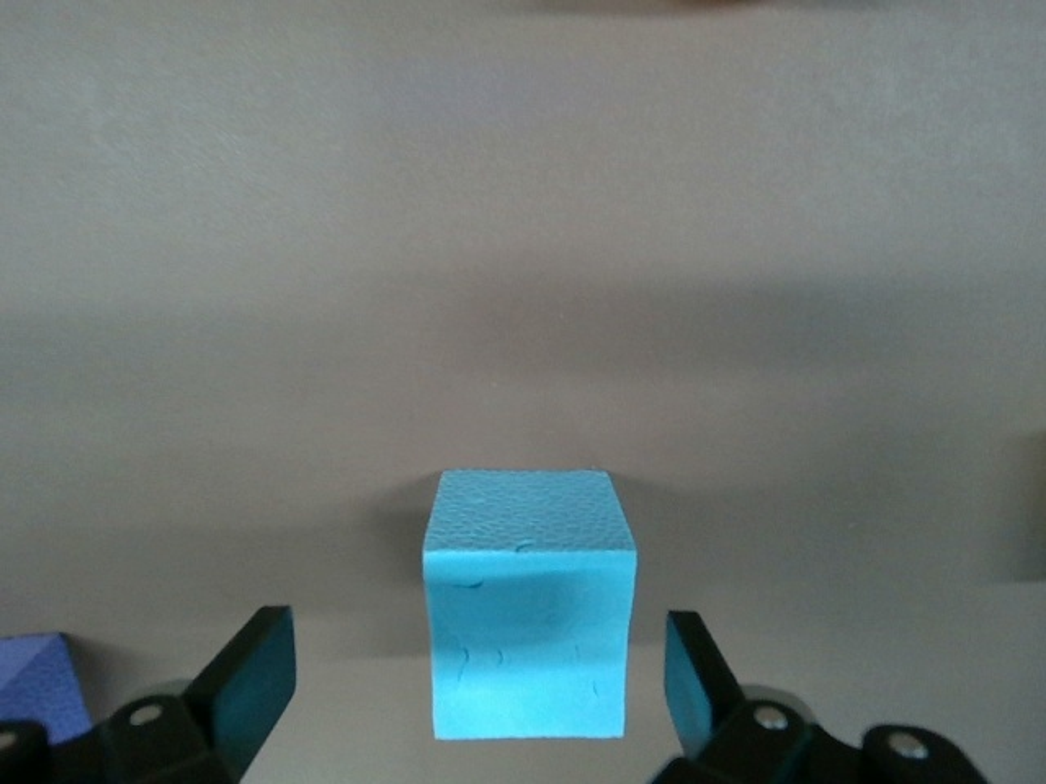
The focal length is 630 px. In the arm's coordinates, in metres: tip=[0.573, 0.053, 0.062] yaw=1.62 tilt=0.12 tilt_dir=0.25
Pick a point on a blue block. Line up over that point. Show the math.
Blue block: pixel (528, 547)
Where the gripper would land: (486, 600)
Error right in the image ≈ 0.012 m
Error up in the image ≈ 0.013 m
Image right, in the arm's axes = (cos(yaw), sin(yaw)) = (cos(1.62), sin(1.62)) = (-0.049, 0.999)
Image up, in the arm's axes = (-sin(yaw), cos(yaw)) = (-0.999, -0.049)
Move = error right × image right + error up × image up = 0.012 × (-0.049, 0.999) + 0.013 × (-0.999, -0.049) = (-0.014, 0.011) m
New position = tip + move = (0.573, 0.053) + (-0.014, 0.011) = (0.559, 0.064) m
Distance to move = √((-0.014)² + 0.011²) = 0.018 m
Lined up already (within 0.02 m)? 0.018 < 0.02, so yes
